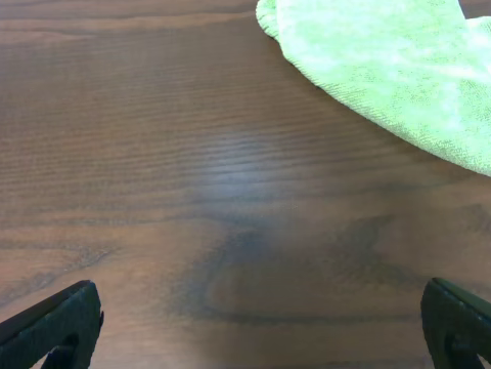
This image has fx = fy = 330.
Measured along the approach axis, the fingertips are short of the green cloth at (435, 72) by 16.1 cm.
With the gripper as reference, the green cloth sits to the right.
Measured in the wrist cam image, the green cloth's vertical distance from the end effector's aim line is 4.7 cm up.
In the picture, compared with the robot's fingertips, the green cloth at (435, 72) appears higher.
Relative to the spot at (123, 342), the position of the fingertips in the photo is higher.
